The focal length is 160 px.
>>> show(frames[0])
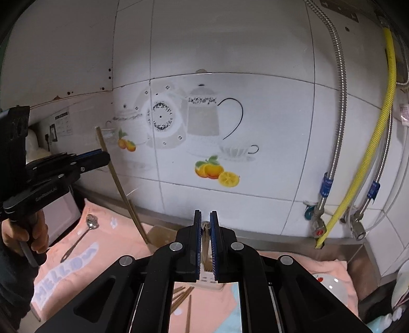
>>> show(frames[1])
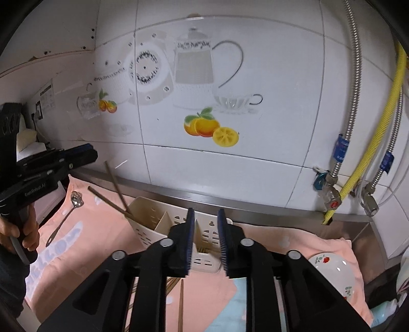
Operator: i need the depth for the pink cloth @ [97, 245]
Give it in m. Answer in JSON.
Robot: {"estimate_m": 0.330}
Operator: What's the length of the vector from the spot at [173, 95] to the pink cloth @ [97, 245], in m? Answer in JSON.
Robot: {"estimate_m": 0.422}
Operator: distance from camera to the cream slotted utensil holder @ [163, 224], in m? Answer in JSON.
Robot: {"estimate_m": 0.296}
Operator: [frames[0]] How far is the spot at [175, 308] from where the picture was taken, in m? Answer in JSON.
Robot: {"estimate_m": 0.272}
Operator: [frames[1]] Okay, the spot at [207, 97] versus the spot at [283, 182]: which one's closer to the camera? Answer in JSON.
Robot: {"estimate": "spot at [207, 97]"}
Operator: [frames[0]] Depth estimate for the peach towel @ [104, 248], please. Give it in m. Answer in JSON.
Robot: {"estimate_m": 0.420}
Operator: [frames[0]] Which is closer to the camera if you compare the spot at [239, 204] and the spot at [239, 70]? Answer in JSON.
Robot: {"estimate": "spot at [239, 70]"}
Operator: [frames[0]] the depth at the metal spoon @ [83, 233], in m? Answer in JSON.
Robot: {"estimate_m": 0.459}
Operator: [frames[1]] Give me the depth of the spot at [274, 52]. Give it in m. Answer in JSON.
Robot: {"estimate_m": 0.165}
